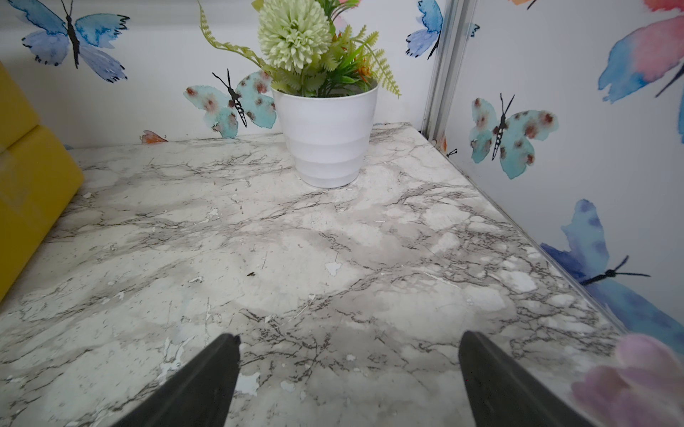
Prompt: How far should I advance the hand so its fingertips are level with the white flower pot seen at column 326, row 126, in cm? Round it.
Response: The white flower pot seen at column 326, row 126 is 21 cm ahead.

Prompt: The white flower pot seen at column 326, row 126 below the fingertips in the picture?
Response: No.

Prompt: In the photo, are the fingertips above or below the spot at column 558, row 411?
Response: In the photo, the fingertips are above the spot at column 558, row 411.

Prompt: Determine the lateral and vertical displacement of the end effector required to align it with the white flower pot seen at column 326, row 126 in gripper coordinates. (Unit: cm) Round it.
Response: The in-plane displacement from the gripper axis to the white flower pot seen at column 326, row 126 amounts to 2 cm to the left and 5 cm up.

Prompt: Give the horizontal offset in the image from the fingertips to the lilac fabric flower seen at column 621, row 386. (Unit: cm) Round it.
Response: About 10 cm to the right.

